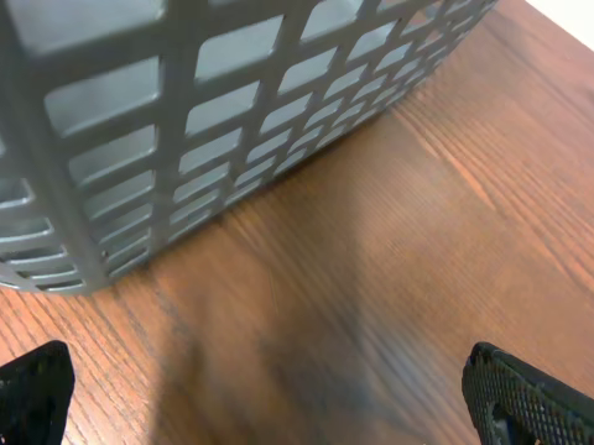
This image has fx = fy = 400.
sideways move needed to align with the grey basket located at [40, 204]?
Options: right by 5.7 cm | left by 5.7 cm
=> left by 5.7 cm
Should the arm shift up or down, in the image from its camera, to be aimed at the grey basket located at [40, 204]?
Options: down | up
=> up
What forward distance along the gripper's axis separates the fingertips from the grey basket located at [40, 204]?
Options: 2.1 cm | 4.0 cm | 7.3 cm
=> 2.1 cm
